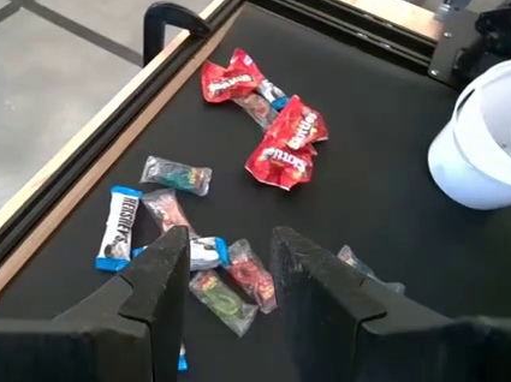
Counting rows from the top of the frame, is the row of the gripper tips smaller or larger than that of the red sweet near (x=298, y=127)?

Larger

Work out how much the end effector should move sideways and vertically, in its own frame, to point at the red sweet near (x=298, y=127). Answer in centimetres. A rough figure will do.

Right 11 centimeters, then down 5 centimeters

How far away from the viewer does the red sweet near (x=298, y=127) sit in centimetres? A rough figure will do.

48 centimeters

